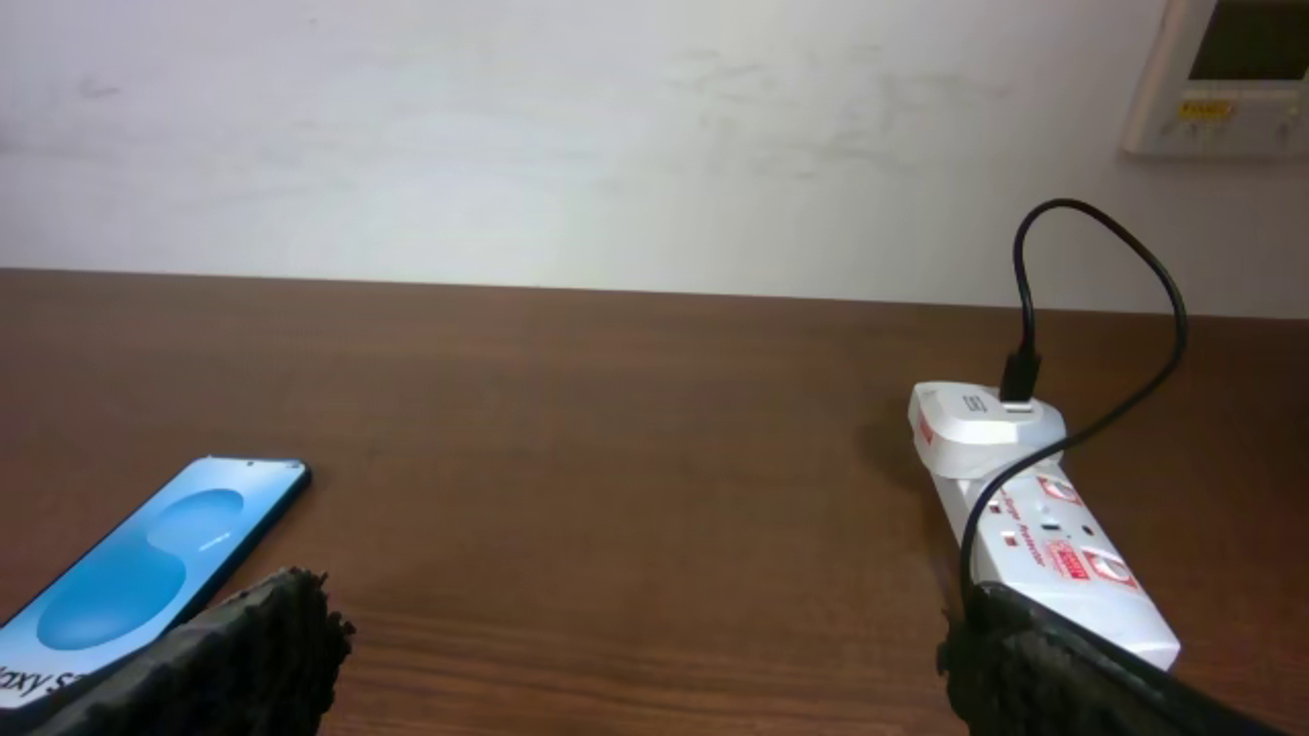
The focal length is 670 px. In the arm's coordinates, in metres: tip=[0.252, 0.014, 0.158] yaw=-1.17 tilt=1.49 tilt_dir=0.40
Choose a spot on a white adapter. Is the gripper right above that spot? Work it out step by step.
White adapter: at (1044, 548)
Where the gripper would land: below the image
Gap right in the image ≈ 0.180 m
Gap up in the image ≈ 0.160 m
Image right, in the arm's axes = (cos(yaw), sin(yaw)) = (cos(-1.17), sin(-1.17)) = (0.390, -0.921)
Image up, in the arm's axes = (-sin(yaw), cos(yaw)) = (0.921, 0.390)
Move = gap right * image right + gap up * image up = 0.180 * (0.390, -0.921) + 0.160 * (0.921, 0.390) = (0.218, -0.103) m
New position = tip + move = (0.252, 0.014) + (0.218, -0.103) = (0.470, -0.089) m
Distance to move = sqrt(0.218^2 + (-0.103)^2) = 0.241 m
Lined up (within 0.02 m)? 0.241 >= 0.02, so no
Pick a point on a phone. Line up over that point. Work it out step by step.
Phone: at (156, 569)
Where the gripper would land: below the image
Gap right in the image ≈ -0.236 m
Gap up in the image ≈ 0.159 m
Image right, in the arm's axes = (cos(yaw), sin(yaw)) = (cos(-1.17), sin(-1.17)) = (0.390, -0.921)
Image up, in the arm's axes = (-sin(yaw), cos(yaw)) = (0.921, 0.390)
Move = gap right * image right + gap up * image up = -0.236 * (0.390, -0.921) + 0.159 * (0.921, 0.390) = (0.054, 0.279) m
New position = tip + move = (0.252, 0.014) + (0.054, 0.279) = (0.306, 0.293) m
Distance to move = sqrt(0.054^2 + 0.279^2) = 0.284 m
Lined up before moving (within 0.02 m)? 0.284 >= 0.02, so no
